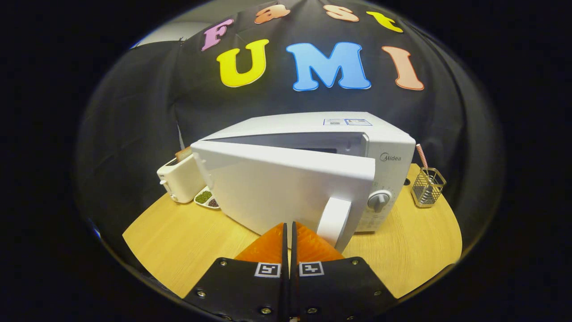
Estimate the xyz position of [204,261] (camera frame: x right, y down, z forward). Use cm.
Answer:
(-20.4, 25.9, 23.0)

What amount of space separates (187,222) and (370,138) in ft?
1.748

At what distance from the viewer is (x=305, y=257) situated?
8.1cm

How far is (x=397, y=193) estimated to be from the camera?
182 mm

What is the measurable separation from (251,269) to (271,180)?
0.348ft

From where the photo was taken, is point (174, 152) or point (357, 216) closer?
point (357, 216)

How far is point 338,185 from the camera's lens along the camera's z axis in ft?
0.377

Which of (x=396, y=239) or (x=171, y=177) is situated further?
(x=171, y=177)

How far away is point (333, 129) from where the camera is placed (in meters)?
0.195

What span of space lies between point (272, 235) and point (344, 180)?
0.268 feet

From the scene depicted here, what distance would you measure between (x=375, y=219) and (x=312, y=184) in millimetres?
196

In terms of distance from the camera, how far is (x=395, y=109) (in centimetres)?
47.2

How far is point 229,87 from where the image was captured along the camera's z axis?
2.008 ft

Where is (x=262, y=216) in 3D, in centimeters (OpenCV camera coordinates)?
(-4.3, 8.9, 21.6)

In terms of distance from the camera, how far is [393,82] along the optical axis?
0.409m

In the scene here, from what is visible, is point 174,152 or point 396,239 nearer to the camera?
point 396,239

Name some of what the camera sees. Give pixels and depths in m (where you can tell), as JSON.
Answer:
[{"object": "cream toaster", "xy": [179, 178], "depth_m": 0.407}, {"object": "white microwave", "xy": [384, 147], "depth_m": 0.150}, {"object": "small white dish", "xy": [206, 198], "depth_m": 0.454}, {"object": "wire holder", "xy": [428, 187]}, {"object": "wooden table", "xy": [416, 250]}, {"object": "round dial", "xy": [378, 201], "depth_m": 0.190}]

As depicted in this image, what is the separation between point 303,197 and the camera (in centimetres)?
14.2
